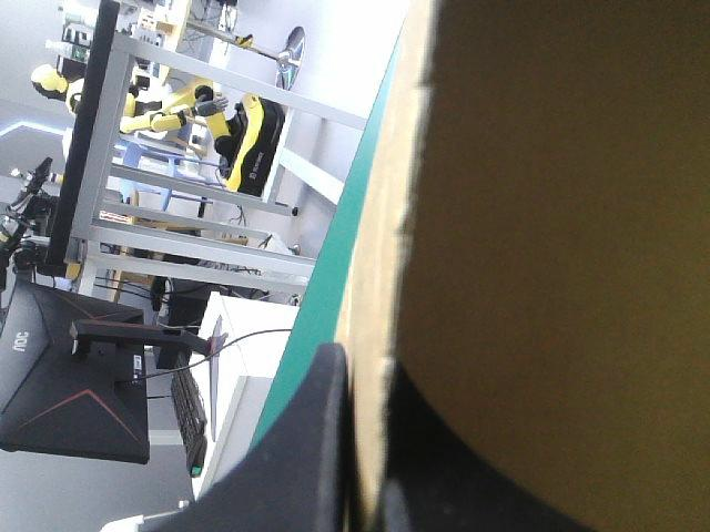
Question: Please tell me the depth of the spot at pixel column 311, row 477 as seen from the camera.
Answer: approx. 0.07 m

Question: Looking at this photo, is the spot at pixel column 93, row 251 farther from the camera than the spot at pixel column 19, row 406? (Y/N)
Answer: Y

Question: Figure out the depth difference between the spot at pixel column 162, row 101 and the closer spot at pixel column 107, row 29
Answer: approx. 1.96 m

